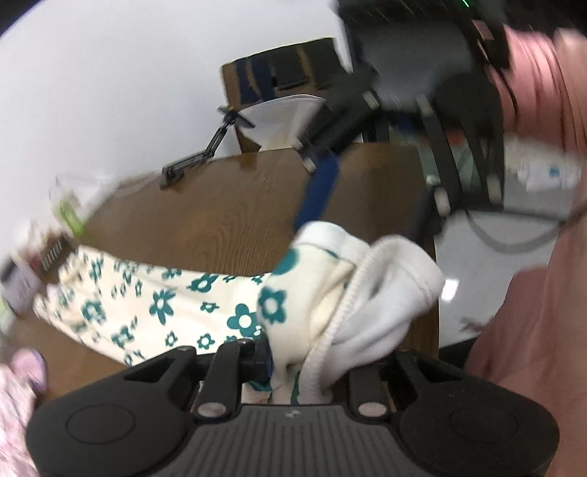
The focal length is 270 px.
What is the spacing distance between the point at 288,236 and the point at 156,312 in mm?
149

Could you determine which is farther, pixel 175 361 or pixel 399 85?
pixel 399 85

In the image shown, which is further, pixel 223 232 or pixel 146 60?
pixel 146 60

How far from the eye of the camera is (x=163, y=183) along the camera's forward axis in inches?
18.74

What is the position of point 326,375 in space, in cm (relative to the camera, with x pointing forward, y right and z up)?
(8.9, 1.1, -3.8)

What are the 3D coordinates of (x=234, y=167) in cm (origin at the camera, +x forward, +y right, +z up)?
(44.2, -10.1, 16.8)

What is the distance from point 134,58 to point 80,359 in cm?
88.1

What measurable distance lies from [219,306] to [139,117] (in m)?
0.792

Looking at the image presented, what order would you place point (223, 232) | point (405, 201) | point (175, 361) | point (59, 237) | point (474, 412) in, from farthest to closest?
point (59, 237), point (223, 232), point (405, 201), point (175, 361), point (474, 412)

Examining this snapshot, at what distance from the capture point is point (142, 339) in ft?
0.657

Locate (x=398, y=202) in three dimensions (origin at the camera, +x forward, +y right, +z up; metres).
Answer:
(0.274, 0.114, 0.067)

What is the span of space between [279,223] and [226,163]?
0.812ft

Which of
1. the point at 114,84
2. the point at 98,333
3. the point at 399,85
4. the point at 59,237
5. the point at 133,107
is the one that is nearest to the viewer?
the point at 399,85

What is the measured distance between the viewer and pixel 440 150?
10.9 cm

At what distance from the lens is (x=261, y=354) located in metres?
0.102

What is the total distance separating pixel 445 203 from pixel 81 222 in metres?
0.697

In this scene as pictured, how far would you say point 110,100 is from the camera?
1.800 feet

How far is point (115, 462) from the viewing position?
0.034 meters

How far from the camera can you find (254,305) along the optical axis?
0.197 m

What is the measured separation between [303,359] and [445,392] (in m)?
0.050

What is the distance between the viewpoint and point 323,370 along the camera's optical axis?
0.088m

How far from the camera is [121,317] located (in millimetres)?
218

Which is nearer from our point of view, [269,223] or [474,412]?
[474,412]
